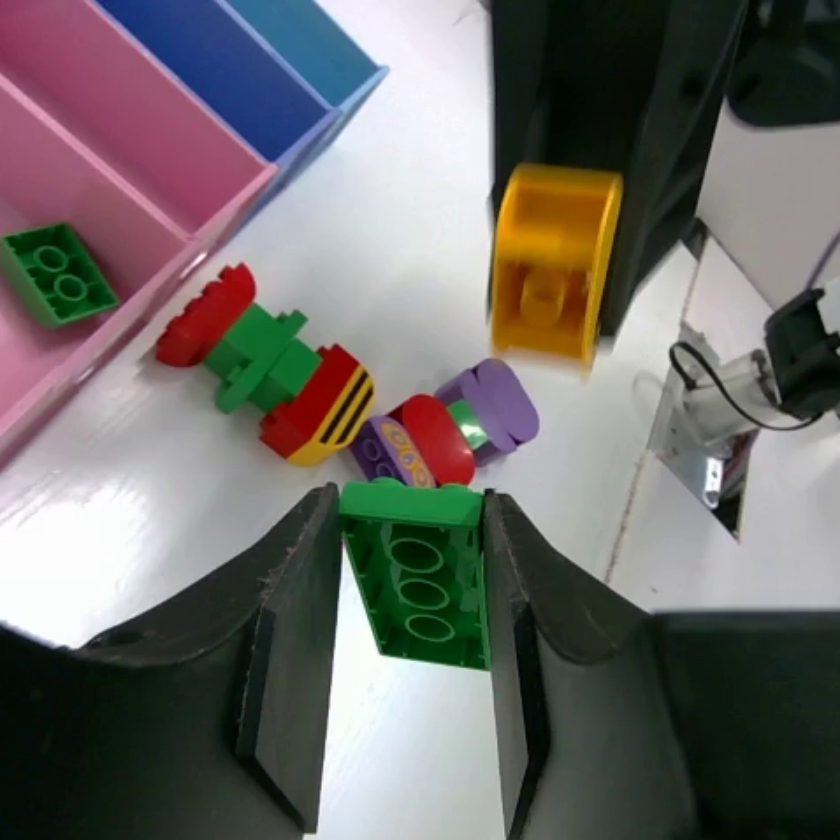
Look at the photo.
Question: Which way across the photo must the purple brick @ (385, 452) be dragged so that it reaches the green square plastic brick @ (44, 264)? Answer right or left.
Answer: Left.

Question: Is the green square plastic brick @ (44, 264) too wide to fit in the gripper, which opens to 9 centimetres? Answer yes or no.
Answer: No.

